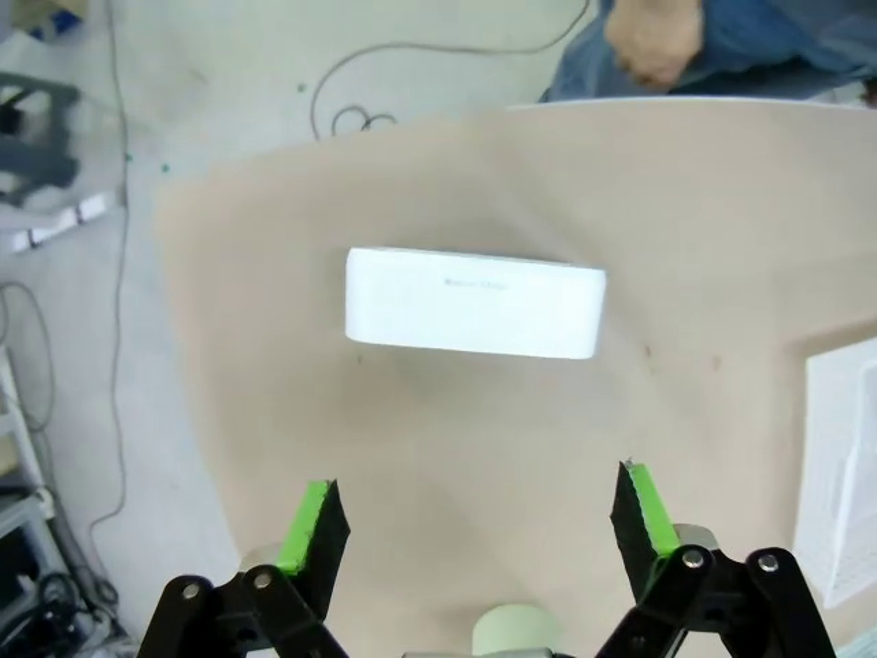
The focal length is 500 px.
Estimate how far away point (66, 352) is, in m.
1.275
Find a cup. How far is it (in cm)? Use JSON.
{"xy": [514, 632], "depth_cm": 32.0}
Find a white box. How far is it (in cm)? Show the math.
Position in the image: (472, 303)
Edge pixels: (346, 293), (601, 313)
Apparent size = sqrt((601 - 346)^2 + (313 - 293)^2) = 256 px
Real size ≈ 13.3 cm
Distance = focal length * real size / apparent size = 500 * 13.3 / 256 = 26.0 cm
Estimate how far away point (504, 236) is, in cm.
31.0
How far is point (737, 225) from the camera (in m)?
0.307
